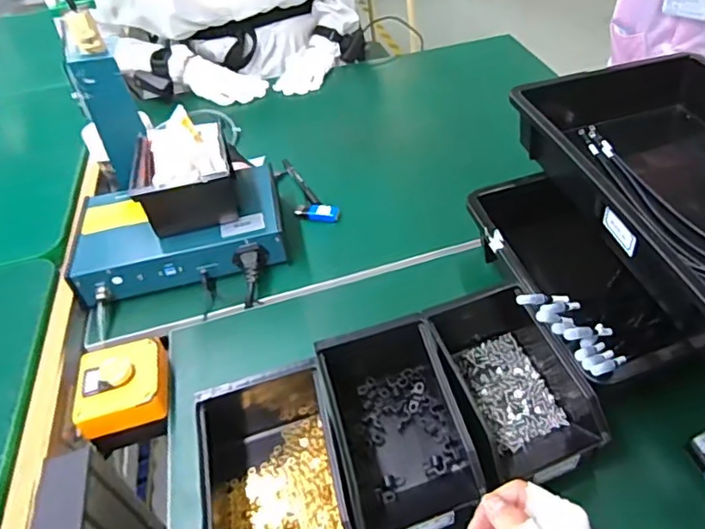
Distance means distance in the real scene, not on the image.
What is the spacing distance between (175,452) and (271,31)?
2.687 feet

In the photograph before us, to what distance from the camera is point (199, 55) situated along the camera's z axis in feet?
3.533

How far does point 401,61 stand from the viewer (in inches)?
46.37

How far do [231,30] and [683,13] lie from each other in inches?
34.75

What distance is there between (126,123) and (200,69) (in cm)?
32.9

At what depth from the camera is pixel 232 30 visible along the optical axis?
3.498 ft

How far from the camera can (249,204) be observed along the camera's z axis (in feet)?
2.338

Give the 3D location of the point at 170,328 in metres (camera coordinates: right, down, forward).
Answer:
(-0.198, 0.068, 0.678)

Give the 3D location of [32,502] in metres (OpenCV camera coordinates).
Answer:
(-0.251, 0.188, 0.520)

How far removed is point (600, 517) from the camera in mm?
465

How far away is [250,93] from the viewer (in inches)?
41.43

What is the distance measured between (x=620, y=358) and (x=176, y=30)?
0.941 meters

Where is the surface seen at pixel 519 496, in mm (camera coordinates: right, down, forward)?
(122, 165, 399)

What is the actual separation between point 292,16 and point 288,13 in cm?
1.2

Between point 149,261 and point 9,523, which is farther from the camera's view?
point 149,261

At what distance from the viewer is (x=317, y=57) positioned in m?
1.099

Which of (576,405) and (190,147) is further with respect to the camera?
(190,147)

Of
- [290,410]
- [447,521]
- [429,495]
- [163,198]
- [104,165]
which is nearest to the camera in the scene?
[447,521]

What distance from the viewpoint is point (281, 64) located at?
1.111 metres

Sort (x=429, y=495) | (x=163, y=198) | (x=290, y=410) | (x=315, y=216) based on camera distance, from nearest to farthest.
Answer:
(x=429, y=495), (x=290, y=410), (x=163, y=198), (x=315, y=216)

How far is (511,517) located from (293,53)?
0.971 m

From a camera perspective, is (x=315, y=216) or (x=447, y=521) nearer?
(x=447, y=521)

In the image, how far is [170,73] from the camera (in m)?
1.048
